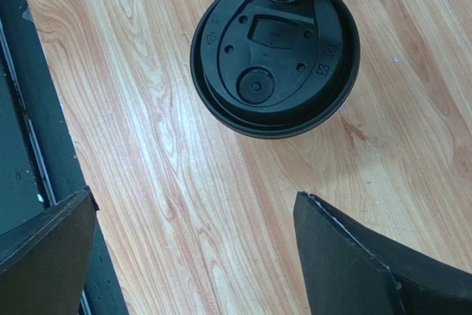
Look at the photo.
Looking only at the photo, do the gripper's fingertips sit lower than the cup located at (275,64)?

yes

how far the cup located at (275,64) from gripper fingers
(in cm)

10.1 centimetres

